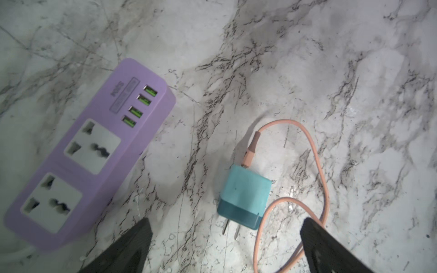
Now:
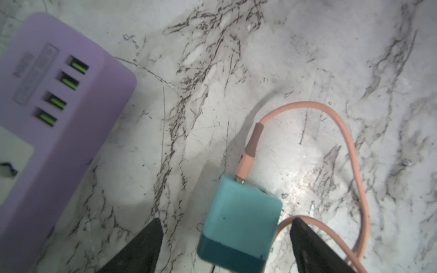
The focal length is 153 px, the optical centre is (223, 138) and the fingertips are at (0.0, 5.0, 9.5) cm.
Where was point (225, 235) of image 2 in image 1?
[236, 199]
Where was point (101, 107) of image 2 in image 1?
[158, 116]
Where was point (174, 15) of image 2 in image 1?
[203, 58]
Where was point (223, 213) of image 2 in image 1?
[234, 185]
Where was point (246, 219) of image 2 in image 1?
[249, 190]
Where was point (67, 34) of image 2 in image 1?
[145, 72]
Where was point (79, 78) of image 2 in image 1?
[151, 99]
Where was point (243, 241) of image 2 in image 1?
[247, 204]
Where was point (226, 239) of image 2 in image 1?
[237, 202]
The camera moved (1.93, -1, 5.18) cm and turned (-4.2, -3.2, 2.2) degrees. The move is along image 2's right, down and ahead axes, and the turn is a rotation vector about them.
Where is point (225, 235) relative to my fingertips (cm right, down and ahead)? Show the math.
Match in image 1: (236, 199)
Lens distortion: small
With the camera's turn undone = (236, 199) rotated by (4.2, 3.2, -2.2) degrees = (246, 186)
Shift in y = 186 - 235 = -49 px
Pixels from centre = 186 - 138 = 48 px
Depth = (focal length * move down - pixels from centre * move ahead) / shift = (153 * (-1) - 48 * 5.18) / (-49) = (-153 - 248.64) / (-49) = -401.64 / (-49) = 8.2 cm
Right of the camera ≈ 0.1 cm
Down from the camera ≈ 4.9 cm
From the fingertips = (right, down, depth) - fingertips = (0.1, 4.9, 8.2) - (0.0, 5.0, 9.5) = (0.1, -0.1, -1.3) cm
Would closing now pinch that exact spot? yes
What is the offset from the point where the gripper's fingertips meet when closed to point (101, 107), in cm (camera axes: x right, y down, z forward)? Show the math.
Match in image 1: (158, 116)
Lens distortion: small
With the camera's turn undone = (158, 116) rotated by (4.2, 3.2, -2.2) degrees = (166, 107)
Shift in x = 166 - 101 = 65 px
Pixels from centre = 166 - 223 = -57 px
Depth = (focal length * move right - pixels from centre * move ahead) / shift = (153 * 1.93 - (-57) * 5.18) / 65 = (295.29 - (-295.26)) / 65 = 590.55 / 65 = 9.1 cm
Right of the camera ≈ -7.3 cm
Down from the camera ≈ -1.7 cm
From the fingertips = (right, down, depth) - fingertips = (-7.3, -1.7, 9.1) - (0.0, 5.0, 9.5) = (-7.3, -6.7, -0.4) cm
Would closing now pinch that exact spot? no
